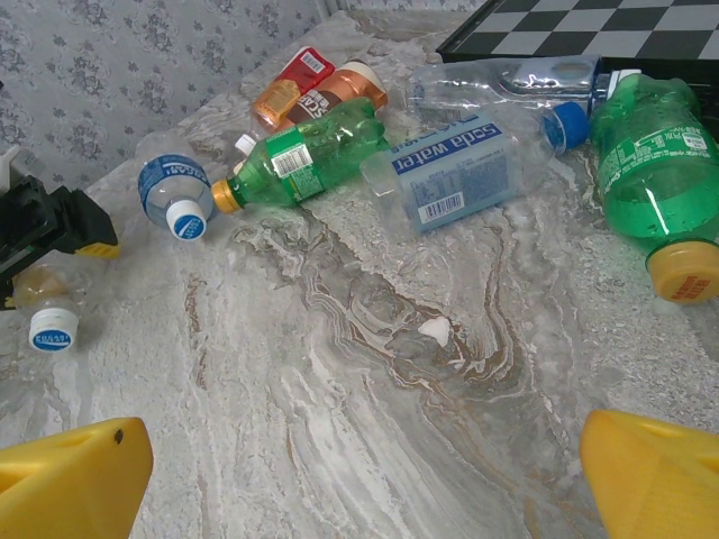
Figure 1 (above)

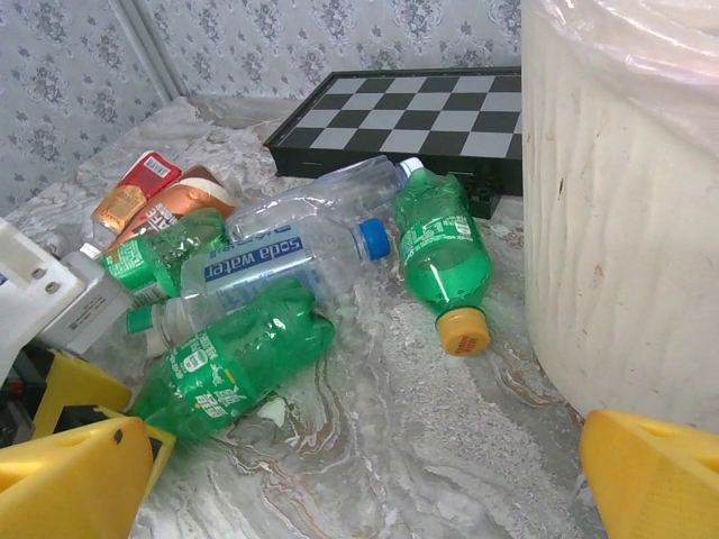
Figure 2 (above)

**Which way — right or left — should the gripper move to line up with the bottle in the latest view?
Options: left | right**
left

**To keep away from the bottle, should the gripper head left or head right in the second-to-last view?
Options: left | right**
left

